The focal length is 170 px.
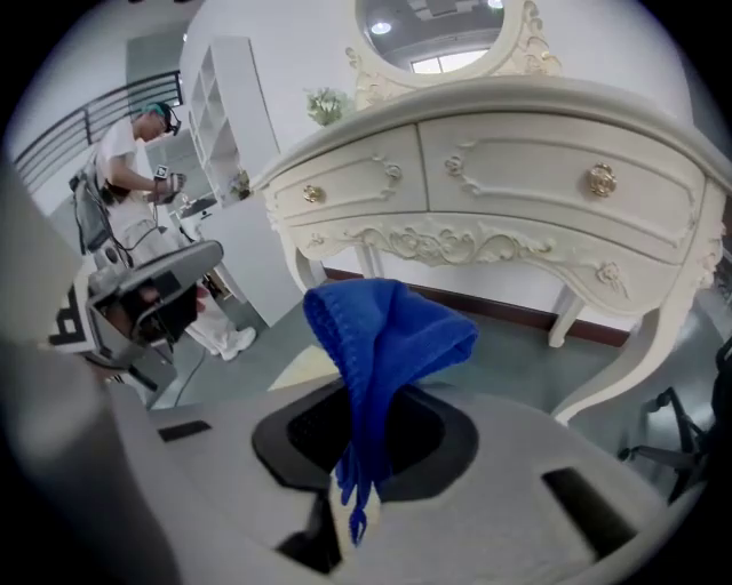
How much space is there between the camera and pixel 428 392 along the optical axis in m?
0.074

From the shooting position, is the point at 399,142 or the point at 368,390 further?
the point at 399,142

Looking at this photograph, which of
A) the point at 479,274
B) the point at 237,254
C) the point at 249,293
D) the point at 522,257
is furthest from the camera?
the point at 249,293

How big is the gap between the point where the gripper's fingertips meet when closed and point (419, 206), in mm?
232

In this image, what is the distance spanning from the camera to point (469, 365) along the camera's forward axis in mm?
615

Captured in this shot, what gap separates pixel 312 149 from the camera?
23.4 centimetres

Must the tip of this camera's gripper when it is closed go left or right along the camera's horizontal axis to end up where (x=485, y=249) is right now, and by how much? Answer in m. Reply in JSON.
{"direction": "right", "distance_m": 0.169}

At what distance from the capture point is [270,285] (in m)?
1.017

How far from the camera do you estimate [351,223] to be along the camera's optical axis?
1.043 feet

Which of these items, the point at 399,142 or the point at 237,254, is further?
the point at 237,254

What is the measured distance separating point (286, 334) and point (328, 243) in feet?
2.731

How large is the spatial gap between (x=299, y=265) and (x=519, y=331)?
97.2 centimetres

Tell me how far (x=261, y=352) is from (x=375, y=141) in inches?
45.20

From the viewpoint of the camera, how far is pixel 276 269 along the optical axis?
1.033m

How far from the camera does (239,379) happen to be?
2.588ft

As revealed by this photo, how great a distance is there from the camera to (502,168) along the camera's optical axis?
0.138m

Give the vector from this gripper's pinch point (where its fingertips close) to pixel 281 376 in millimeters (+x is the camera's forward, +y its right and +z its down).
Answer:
(168, -149, 109)

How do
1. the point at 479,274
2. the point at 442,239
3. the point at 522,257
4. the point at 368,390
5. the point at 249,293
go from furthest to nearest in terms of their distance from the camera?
1. the point at 249,293
2. the point at 479,274
3. the point at 442,239
4. the point at 522,257
5. the point at 368,390

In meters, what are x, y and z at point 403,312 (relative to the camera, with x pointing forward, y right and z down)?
(0.098, 0.021, 0.014)

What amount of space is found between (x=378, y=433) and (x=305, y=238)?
41.5 centimetres

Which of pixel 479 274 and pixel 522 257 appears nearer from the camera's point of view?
pixel 522 257

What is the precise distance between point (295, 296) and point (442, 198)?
46.11 inches

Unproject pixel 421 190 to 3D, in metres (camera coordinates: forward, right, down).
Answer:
(0.219, 0.076, -0.139)

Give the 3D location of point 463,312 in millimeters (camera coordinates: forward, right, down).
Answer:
(808, 490, 126)

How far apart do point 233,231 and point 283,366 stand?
30.87 inches

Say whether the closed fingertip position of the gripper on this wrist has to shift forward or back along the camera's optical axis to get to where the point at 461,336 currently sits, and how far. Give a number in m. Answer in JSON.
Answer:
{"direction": "back", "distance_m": 0.020}

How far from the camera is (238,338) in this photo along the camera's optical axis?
93.1cm
